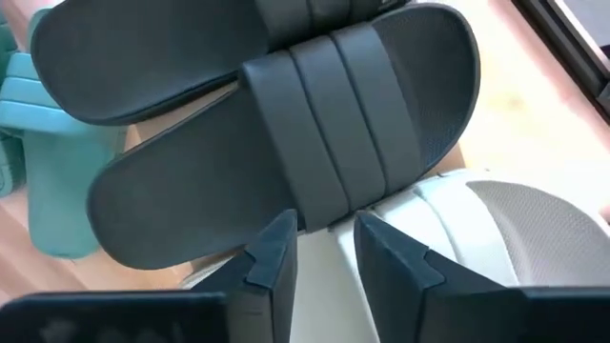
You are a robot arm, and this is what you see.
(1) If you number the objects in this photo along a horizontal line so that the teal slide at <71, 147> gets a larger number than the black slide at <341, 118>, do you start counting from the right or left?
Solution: Right.
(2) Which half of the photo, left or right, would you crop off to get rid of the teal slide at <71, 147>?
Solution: Left.
